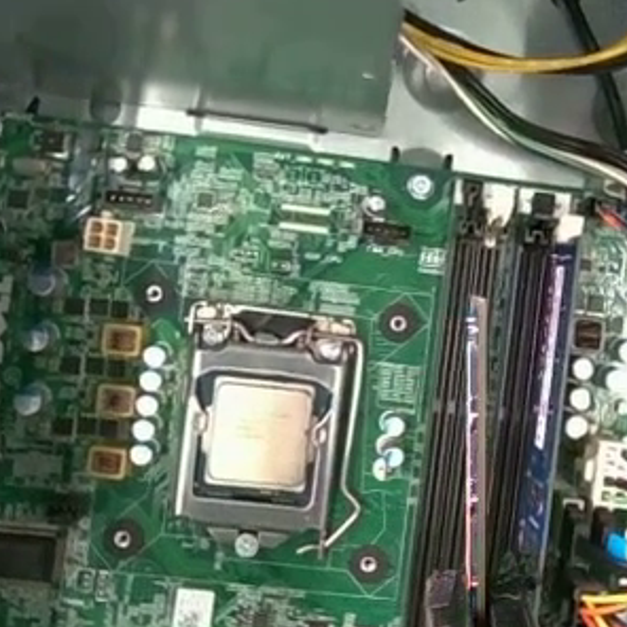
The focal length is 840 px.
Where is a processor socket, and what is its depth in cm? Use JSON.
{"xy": [272, 397], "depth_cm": 25.3}
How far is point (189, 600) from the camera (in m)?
0.256
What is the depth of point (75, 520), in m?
0.252
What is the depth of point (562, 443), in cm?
26.0
